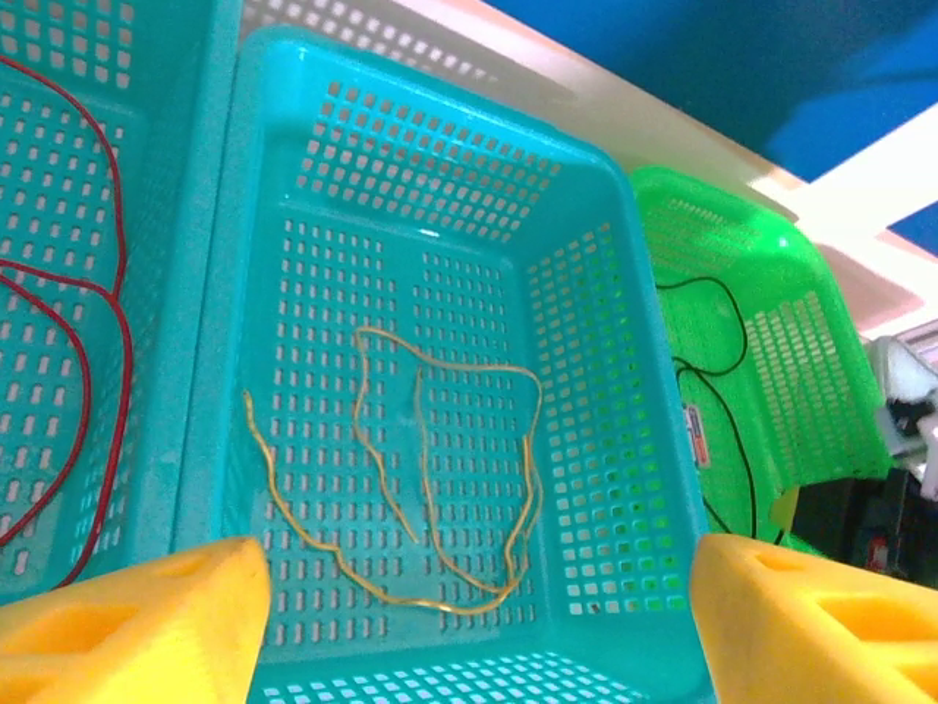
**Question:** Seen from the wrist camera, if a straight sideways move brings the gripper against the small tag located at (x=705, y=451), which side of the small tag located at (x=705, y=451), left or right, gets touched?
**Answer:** left

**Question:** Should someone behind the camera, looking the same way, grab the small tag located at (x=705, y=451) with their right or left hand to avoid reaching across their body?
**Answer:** right

